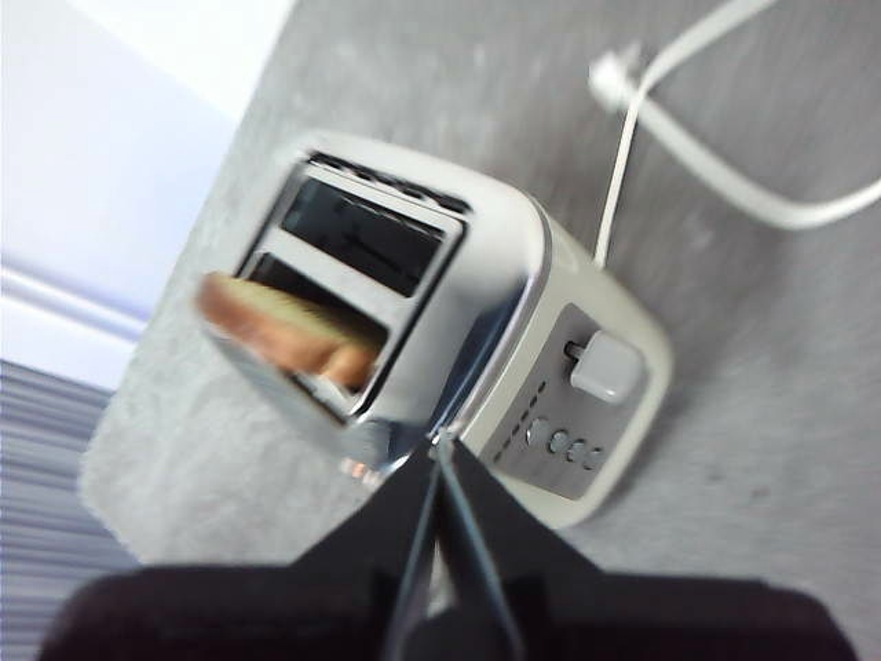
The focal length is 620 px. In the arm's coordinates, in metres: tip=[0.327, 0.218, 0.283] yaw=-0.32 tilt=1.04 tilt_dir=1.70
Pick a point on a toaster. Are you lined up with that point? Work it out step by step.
Toaster: pixel (518, 351)
Where the gripper would land if lowered vertically: (758, 591)
Gap right in the picture ≈ -0.037 m
Gap up in the picture ≈ 0.077 m
Picture right, in the arm's axes = (cos(yaw), sin(yaw)) = (cos(-0.32), sin(-0.32)) = (0.949, -0.315)
Picture up, in the arm's axes = (-sin(yaw), cos(yaw)) = (0.315, 0.949)
Move = gap right × picture right + gap up × picture up = -0.037 × (0.949, -0.315) + 0.077 × (0.315, 0.949) = (-0.011, 0.085) m
Goal = tip + move = (0.327, 0.218) + (-0.011, 0.085) = (0.316, 0.303) m
Distance to move = √((-0.011)² + 0.085²) = 0.086 m
Lined up (within 0.02 m)? 0.086 ≥ 0.02, so no
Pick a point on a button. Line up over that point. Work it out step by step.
Button: pixel (607, 372)
Where the gripper would land if lowered vertically: (758, 591)
Gap right in the picture ≈ -0.010 m
Gap up in the picture ≈ 0.071 m
Picture right, in the arm's axes = (cos(yaw), sin(yaw)) = (cos(-0.32), sin(-0.32)) = (0.949, -0.315)
Picture up, in the arm's axes = (-sin(yaw), cos(yaw)) = (0.315, 0.949)
Move = gap right × picture right + gap up × picture up = -0.010 × (0.949, -0.315) + 0.071 × (0.315, 0.949) = (0.013, 0.071) m
Goal = tip + move = (0.327, 0.218) + (0.013, 0.071) = (0.340, 0.289) m
Distance to move = √(0.013² + 0.071²) = 0.072 m
Already lined up (within 0.02 m)? 0.072 ≥ 0.02, so no
